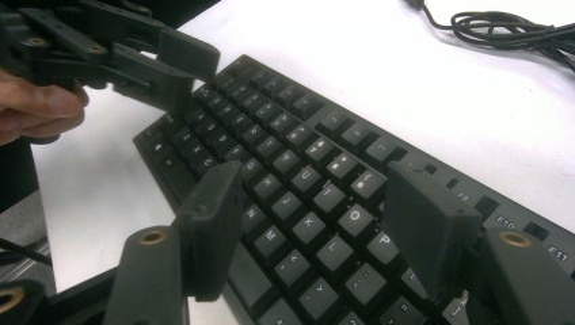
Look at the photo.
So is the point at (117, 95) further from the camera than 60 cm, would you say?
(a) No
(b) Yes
(a)
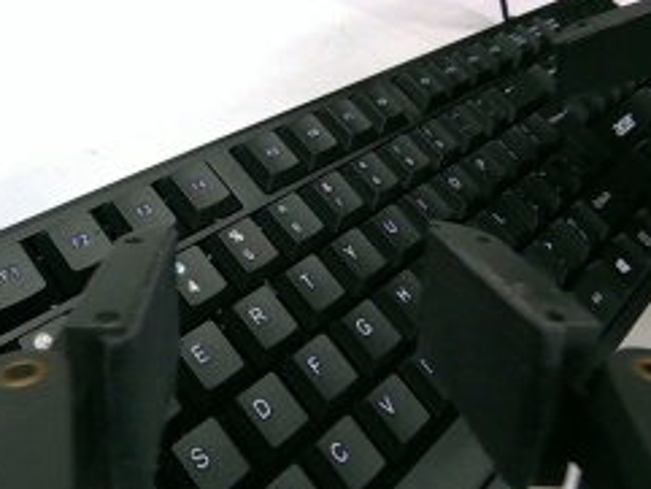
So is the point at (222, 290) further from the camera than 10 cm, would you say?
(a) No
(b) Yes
(b)
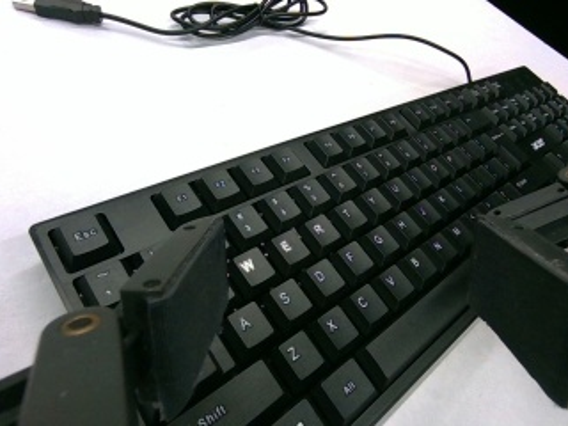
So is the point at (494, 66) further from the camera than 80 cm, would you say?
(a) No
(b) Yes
(a)
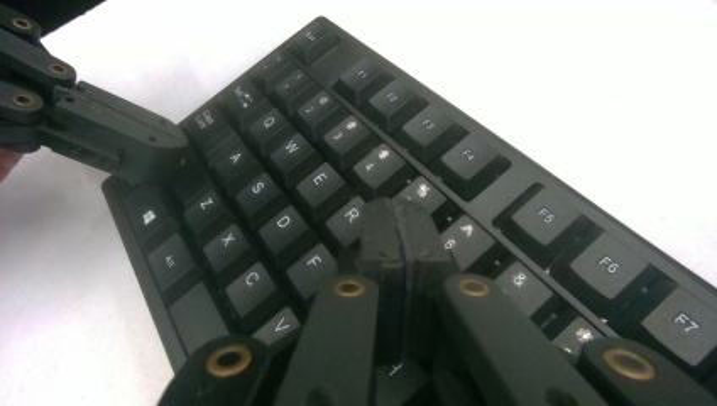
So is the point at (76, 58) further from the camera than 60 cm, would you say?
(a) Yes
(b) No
(b)
